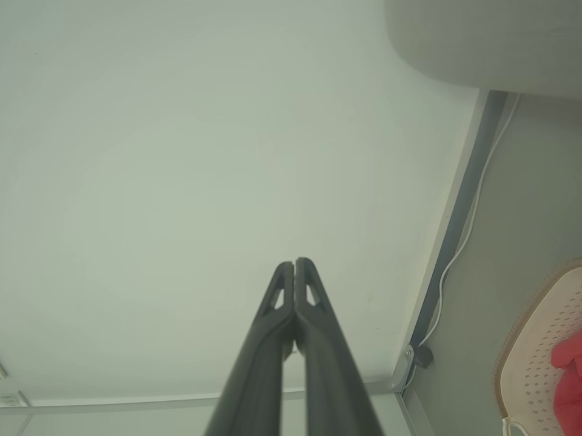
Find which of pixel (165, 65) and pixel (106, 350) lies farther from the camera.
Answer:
pixel (106, 350)
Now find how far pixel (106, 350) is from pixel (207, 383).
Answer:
323 mm
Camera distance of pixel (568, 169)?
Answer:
501 mm
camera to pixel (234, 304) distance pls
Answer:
812 mm
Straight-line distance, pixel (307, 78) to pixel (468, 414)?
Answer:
898 mm
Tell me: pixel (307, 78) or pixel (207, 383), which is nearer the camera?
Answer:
pixel (307, 78)
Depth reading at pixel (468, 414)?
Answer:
718 mm
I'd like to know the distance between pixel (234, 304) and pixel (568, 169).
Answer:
779 mm
